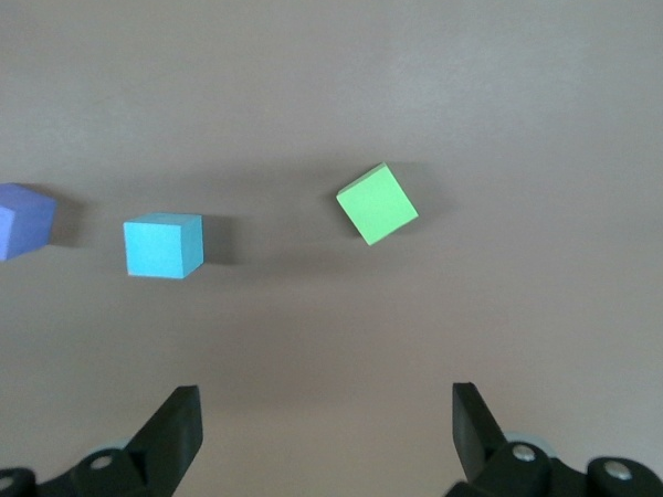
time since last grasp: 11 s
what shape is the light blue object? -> a cube
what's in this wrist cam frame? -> Three colored blocks, purple-blue, light blue and green, sit on a plain gray surface, with two black gripper fingers at the bottom edge.
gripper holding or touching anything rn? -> nothing, it's empty
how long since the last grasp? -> It's been 11 s since the last grasp.
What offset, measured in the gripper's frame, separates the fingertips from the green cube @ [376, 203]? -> 0.033 meters to the right, 0.059 meters up and 0.271 meters forward to get there.
